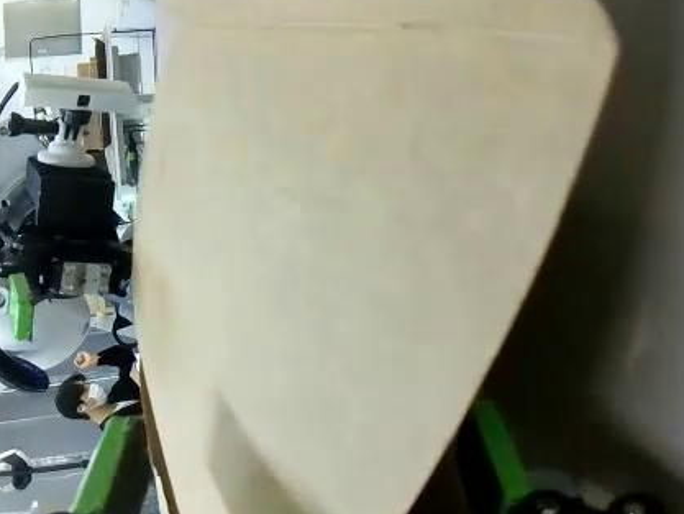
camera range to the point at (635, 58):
10.8 centimeters
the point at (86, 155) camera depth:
36.3 centimeters
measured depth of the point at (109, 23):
492.0 centimeters
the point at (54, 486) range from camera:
352.2 centimeters
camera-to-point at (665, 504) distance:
11.0 centimeters
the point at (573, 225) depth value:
13.4 centimeters
